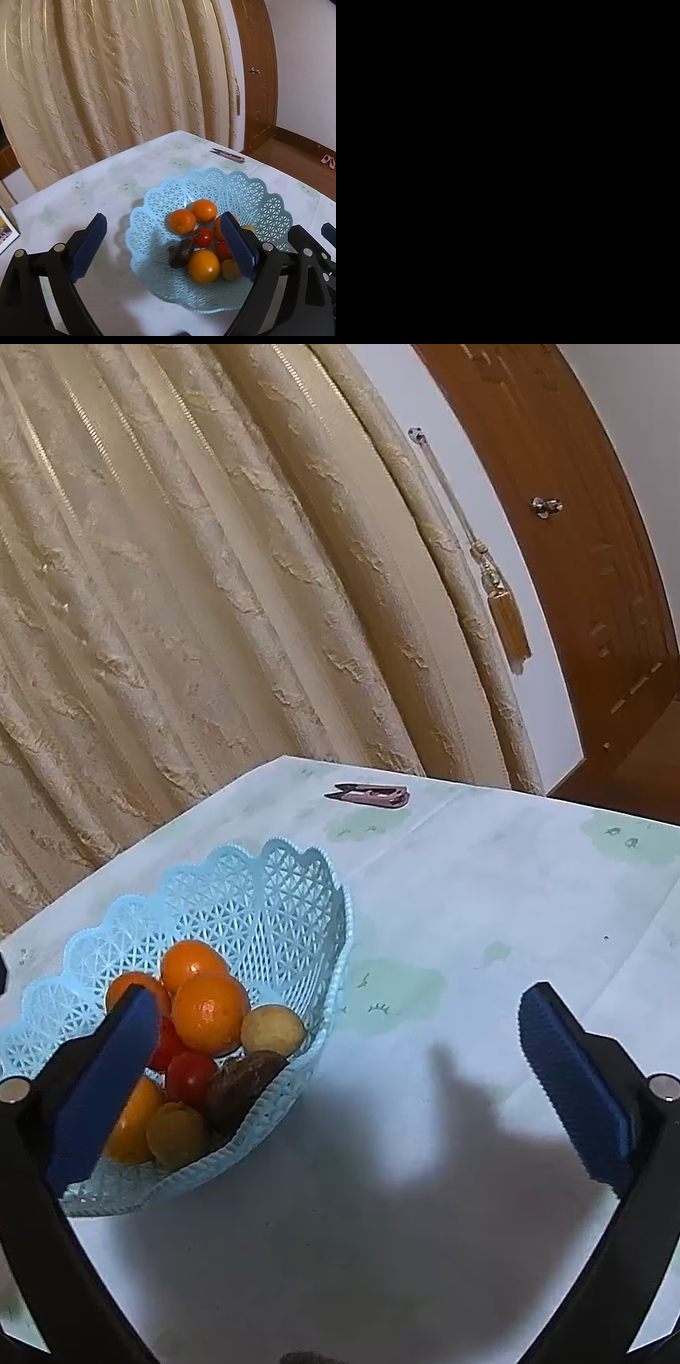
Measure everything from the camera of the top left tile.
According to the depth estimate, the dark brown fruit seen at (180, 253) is 166 mm from the camera.
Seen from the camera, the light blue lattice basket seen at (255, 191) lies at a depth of 220 mm.
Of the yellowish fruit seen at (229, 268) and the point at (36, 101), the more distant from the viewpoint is the point at (36, 101).
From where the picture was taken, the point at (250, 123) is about 1420 mm away.
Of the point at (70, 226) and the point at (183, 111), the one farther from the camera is the point at (183, 111).
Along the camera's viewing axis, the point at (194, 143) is 468 mm out.
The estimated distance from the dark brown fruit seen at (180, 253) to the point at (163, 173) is 221 mm.
